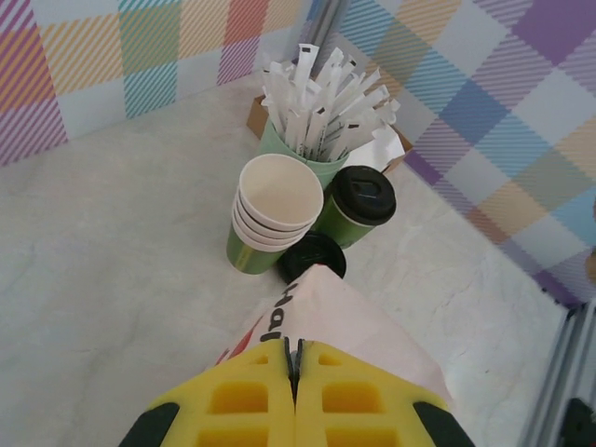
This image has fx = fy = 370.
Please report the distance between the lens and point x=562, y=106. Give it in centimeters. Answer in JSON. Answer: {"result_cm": 55.9}
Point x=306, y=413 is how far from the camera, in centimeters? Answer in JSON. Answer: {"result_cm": 6.1}
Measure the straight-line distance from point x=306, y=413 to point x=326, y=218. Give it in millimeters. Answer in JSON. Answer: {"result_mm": 433}
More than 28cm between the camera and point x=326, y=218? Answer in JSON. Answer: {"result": true}
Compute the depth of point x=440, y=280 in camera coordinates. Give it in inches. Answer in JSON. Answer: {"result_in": 22.9}
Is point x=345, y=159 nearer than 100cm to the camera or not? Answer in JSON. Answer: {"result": true}
